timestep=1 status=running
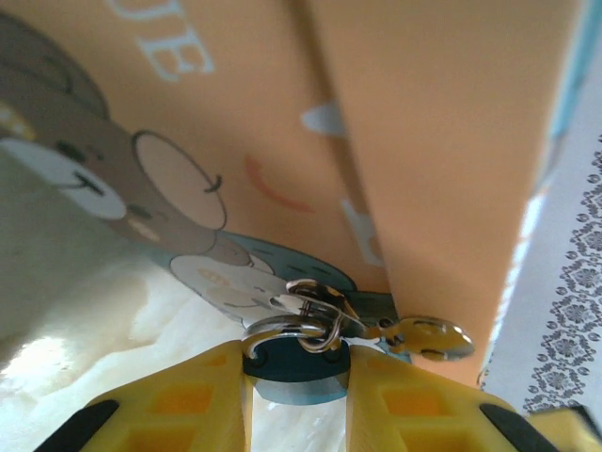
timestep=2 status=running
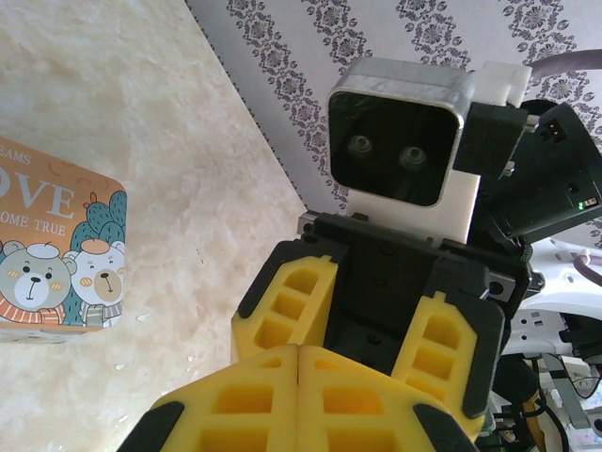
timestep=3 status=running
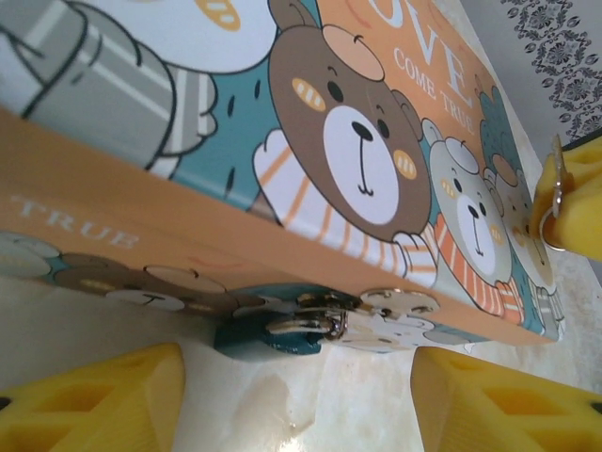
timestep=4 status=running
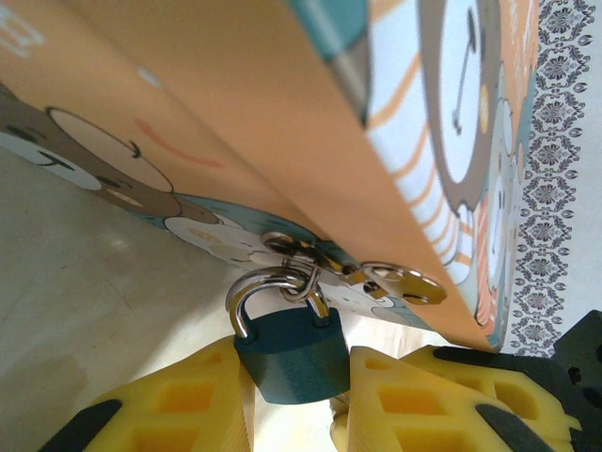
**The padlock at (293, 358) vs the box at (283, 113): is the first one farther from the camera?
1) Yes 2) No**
1) Yes

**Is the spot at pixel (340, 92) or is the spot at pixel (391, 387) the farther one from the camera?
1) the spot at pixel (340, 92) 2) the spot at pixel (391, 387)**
2) the spot at pixel (391, 387)

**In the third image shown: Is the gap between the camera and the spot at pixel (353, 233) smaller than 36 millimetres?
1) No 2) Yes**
1) No

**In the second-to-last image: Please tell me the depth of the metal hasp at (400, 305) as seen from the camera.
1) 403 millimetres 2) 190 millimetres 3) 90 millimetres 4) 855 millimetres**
3) 90 millimetres

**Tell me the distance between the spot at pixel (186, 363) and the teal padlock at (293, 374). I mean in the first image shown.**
23 millimetres

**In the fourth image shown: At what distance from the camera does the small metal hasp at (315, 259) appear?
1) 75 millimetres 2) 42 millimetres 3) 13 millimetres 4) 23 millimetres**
1) 75 millimetres

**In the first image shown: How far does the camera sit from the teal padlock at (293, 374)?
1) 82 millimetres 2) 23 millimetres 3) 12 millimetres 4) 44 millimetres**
1) 82 millimetres

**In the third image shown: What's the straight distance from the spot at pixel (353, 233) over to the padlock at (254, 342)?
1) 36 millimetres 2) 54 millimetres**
2) 54 millimetres

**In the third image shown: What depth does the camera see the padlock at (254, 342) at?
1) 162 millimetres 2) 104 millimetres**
2) 104 millimetres

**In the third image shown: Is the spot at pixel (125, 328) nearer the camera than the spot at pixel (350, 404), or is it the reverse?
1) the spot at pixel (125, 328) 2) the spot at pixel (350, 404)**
1) the spot at pixel (125, 328)

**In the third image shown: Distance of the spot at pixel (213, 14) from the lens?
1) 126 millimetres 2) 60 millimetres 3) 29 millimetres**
2) 60 millimetres

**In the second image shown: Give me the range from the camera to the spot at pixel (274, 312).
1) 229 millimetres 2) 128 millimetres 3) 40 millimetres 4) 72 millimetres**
2) 128 millimetres

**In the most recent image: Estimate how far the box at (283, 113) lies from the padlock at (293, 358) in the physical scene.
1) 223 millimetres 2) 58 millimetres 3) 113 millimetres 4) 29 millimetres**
2) 58 millimetres

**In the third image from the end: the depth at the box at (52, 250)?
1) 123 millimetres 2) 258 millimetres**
2) 258 millimetres

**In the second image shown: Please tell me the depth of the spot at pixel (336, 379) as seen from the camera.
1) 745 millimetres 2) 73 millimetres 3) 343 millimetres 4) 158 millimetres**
2) 73 millimetres

